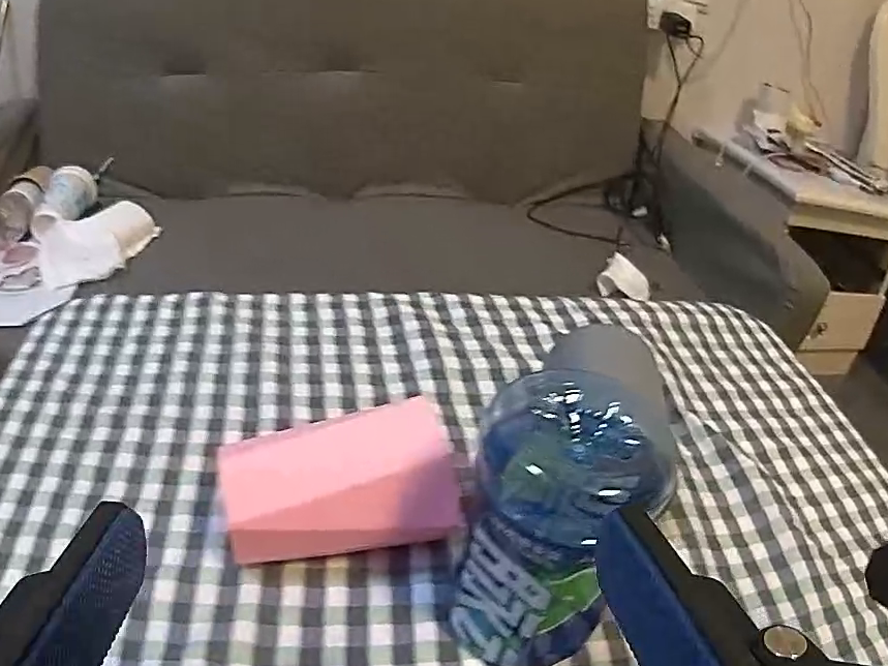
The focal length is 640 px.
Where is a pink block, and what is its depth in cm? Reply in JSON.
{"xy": [367, 478], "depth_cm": 25.0}
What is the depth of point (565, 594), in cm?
19.8
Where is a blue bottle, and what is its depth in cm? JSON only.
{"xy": [568, 450], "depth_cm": 19.2}
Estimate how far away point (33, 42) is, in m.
1.06
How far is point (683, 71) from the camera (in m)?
1.16
